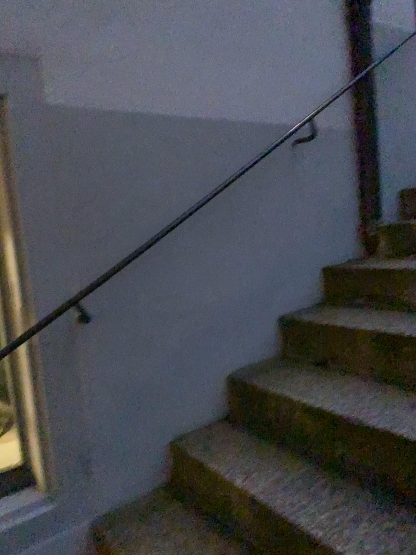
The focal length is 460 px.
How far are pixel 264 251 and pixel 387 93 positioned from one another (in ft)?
4.00

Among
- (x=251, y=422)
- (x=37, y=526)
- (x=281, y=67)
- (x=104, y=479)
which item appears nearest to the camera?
(x=37, y=526)

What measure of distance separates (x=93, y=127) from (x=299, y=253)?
113 centimetres

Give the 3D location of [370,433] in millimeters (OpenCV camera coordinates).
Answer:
(463, 459, 1307)

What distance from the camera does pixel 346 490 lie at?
4.36 feet

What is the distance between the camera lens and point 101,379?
5.26 feet

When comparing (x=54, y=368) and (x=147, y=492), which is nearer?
(x=54, y=368)

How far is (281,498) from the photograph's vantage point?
1322 millimetres

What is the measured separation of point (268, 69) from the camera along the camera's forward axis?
2.09 m

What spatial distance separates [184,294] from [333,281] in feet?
2.53

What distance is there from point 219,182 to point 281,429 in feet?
3.23

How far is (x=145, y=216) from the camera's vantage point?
1694 mm

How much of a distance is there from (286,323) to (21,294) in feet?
3.66

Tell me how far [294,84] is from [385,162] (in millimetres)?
713

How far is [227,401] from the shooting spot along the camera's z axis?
1.86 meters

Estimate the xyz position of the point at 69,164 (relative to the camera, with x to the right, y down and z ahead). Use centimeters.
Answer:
(-45, -35, 152)

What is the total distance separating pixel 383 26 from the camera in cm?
260

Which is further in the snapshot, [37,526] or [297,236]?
[297,236]

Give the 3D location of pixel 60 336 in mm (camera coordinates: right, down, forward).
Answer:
(-479, 211, 1511)

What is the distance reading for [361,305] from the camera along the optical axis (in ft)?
6.77

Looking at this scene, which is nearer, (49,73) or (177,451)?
(49,73)

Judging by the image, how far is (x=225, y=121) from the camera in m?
1.94

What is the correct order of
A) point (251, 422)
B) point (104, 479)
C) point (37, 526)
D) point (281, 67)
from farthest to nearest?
point (281, 67) → point (251, 422) → point (104, 479) → point (37, 526)
